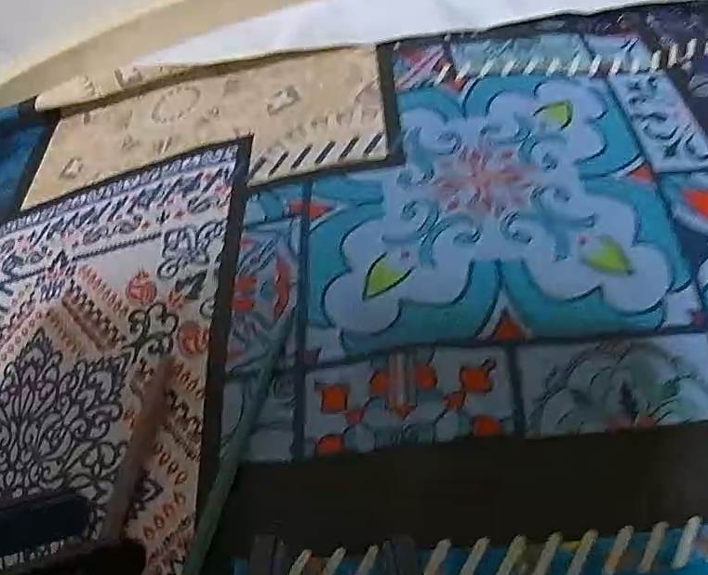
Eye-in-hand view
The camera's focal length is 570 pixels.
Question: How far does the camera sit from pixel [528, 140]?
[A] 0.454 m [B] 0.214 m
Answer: B

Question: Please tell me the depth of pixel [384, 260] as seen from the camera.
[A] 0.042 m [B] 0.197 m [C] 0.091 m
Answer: B

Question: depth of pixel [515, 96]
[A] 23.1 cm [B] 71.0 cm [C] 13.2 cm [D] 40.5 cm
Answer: A

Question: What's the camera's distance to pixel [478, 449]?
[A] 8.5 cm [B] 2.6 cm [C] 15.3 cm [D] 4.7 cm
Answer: C

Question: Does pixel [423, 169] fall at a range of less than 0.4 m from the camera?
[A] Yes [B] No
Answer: A

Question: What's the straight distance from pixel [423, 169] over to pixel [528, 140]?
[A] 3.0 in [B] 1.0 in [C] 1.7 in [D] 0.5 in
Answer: C

